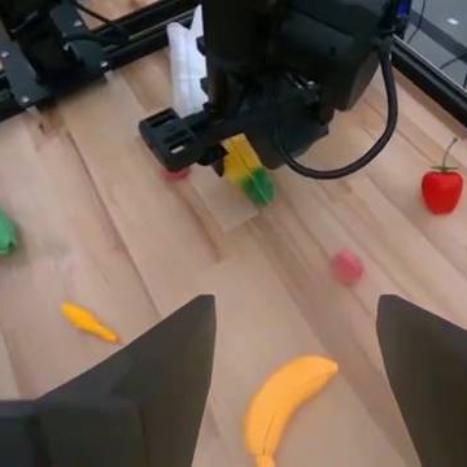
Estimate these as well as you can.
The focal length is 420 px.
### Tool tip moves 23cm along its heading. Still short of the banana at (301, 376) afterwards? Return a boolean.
false

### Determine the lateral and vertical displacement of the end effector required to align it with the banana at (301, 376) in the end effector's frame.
1.9cm right; 16.3cm down

